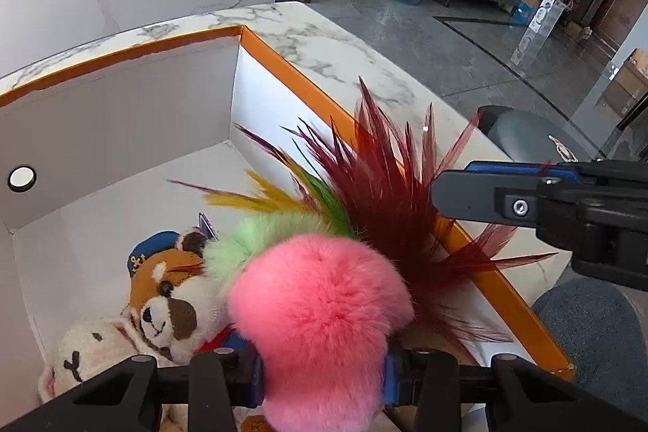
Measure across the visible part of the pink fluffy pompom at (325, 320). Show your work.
True size ≈ 6.5 cm
Opposite edges: (296, 236), (363, 430)
Apparent size = √((363 - 296)² + (430 - 236)²) = 205 px
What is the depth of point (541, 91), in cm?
169.1
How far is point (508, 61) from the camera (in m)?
1.781
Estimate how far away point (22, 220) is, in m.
0.214
